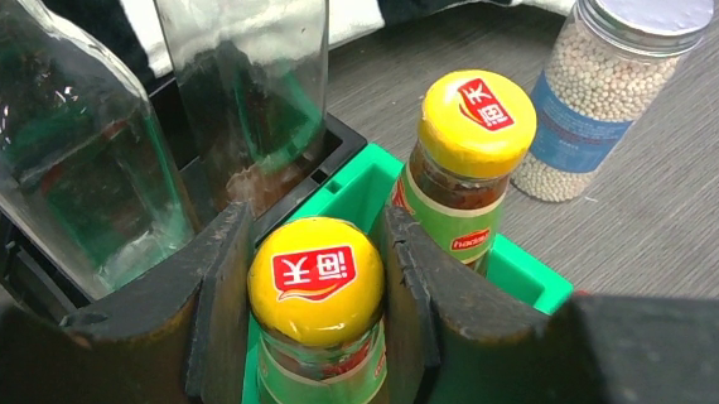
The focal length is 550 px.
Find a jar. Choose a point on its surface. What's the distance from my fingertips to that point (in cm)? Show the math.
Where the fingertips would meet: pixel (314, 220), depth: about 14.9 cm
Jar: pixel (637, 22), depth: about 24.2 cm
Forward = object depth - fingertip depth = 24.2 - 14.9 = 9.3 cm
Right of the fingertips: about 14.3 cm
Down from the fingertips: about -7.7 cm
Straight-line distance = sqrt(forward^2 + right^2 + down^2) = sqrt(9.3^2 + 14.3^2 + (-7.7)^2) = 18.7 cm
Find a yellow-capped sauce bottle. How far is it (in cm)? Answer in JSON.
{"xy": [314, 280], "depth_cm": 12.4}
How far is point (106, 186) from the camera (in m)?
0.173
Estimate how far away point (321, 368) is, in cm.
13.5
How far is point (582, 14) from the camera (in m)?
0.261
